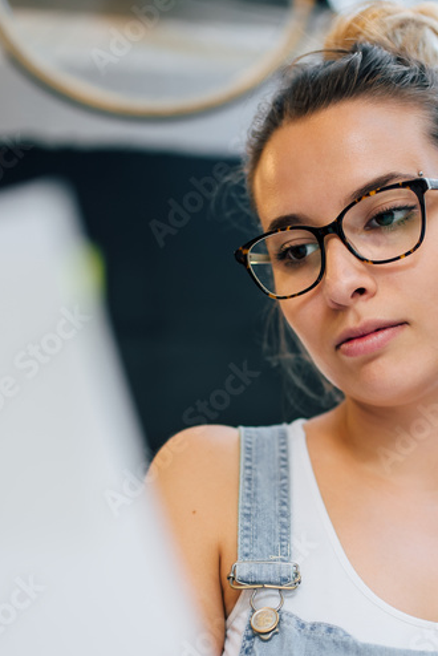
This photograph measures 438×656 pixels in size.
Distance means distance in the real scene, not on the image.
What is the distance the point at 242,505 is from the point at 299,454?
0.39 feet

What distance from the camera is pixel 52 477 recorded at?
2374 millimetres

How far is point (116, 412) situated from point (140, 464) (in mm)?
141

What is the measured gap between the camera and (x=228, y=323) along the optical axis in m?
2.50

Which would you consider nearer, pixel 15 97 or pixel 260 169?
pixel 260 169

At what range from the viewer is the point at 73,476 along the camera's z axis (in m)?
2.38

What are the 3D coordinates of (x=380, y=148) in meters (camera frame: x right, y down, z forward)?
(0.18, -0.20, 1.14)

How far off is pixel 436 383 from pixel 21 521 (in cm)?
141

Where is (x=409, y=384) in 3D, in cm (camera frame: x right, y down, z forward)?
(21, 6, 107)

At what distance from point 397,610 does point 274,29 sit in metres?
2.10

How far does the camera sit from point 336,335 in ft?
3.54

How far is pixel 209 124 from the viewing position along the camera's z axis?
9.19ft

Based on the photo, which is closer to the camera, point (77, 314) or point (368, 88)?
point (368, 88)

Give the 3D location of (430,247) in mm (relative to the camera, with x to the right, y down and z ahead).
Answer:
(231, -87, 1097)

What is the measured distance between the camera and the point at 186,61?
2825mm

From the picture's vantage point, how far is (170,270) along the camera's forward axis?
250cm

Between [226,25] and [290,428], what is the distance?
1.85 metres

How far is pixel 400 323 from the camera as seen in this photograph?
107cm

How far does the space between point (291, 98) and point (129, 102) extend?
5.04ft

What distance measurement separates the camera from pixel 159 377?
2470 millimetres

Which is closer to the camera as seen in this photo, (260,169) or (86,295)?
(260,169)
